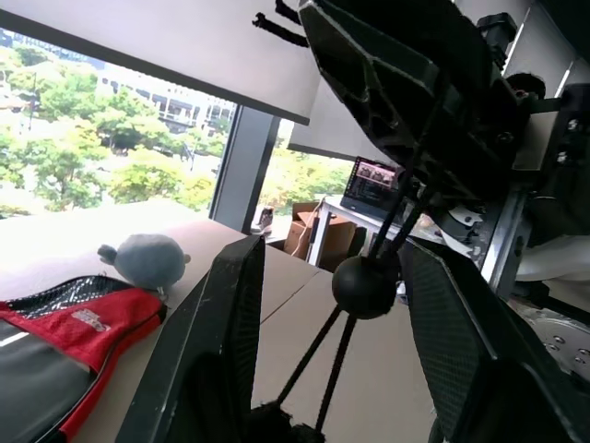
**I'd like the distance from the camera to the spot at pixel (155, 40).**
0.756 metres

**Estimate how far the black-and-red case near (64, 332) lies from the small grey plush toy near (143, 261) in the physical scene.**
0.128 metres

**Which of these is closer to the viewer: the spot at pixel (430, 120) or the small grey plush toy near (143, 261)?**
the spot at pixel (430, 120)

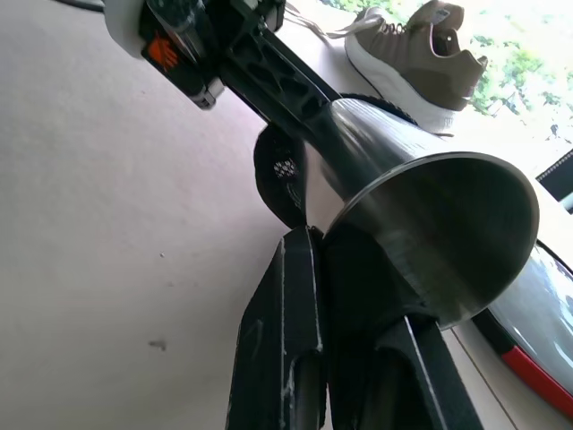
**I'd like the distance from the camera to the spot at pixel (304, 109).**
0.125 metres

**Estimate how far the spot at pixel (410, 55) lies from the spot at pixel (304, 109) in the physical scene.**
0.356 metres

**Which of these is closer to the viewer: the spot at pixel (368, 183) or the spot at pixel (124, 195)?**
the spot at pixel (368, 183)

